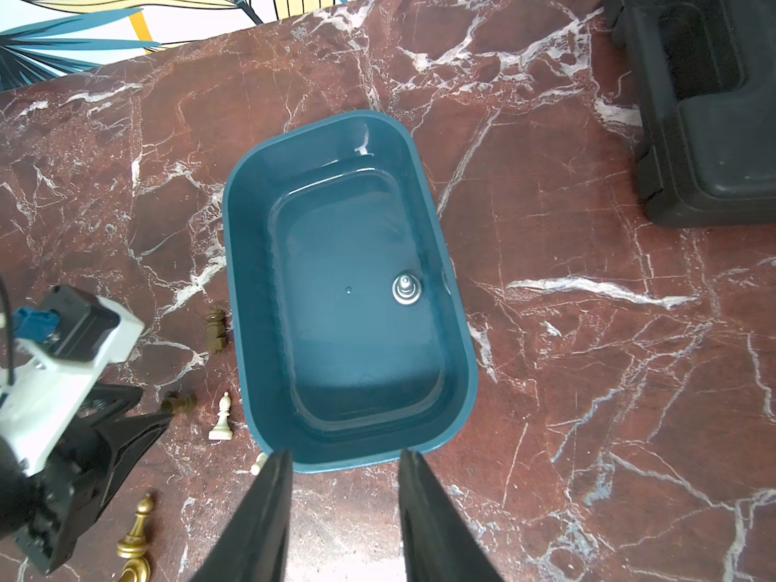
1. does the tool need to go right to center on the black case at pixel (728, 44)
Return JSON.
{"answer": true}
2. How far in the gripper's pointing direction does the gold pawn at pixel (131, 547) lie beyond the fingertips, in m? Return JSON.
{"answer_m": 0.103}
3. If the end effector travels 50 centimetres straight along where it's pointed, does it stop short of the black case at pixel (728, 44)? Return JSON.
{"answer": false}
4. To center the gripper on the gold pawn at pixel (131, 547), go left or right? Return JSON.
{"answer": "left"}
